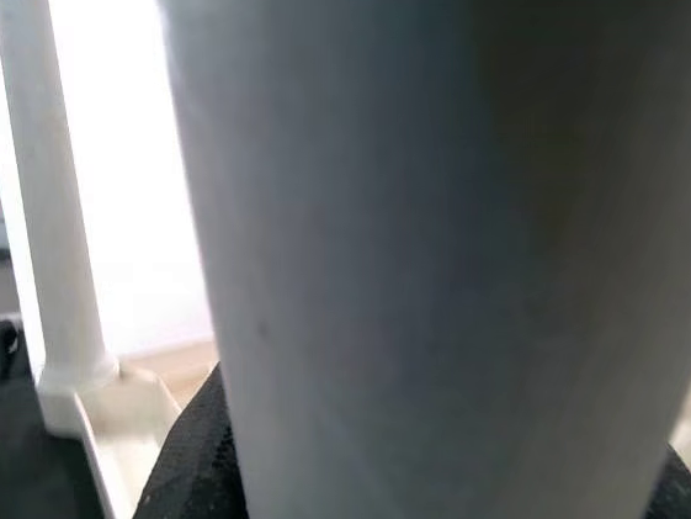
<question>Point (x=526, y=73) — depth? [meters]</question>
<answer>0.039 meters.</answer>
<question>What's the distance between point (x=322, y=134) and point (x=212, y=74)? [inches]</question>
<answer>0.5 inches.</answer>
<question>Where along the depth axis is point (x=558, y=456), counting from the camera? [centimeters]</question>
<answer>5.3 centimeters.</answer>
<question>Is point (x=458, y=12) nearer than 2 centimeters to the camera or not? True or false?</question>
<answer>False.</answer>
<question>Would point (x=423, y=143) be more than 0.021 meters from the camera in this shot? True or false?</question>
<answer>True.</answer>
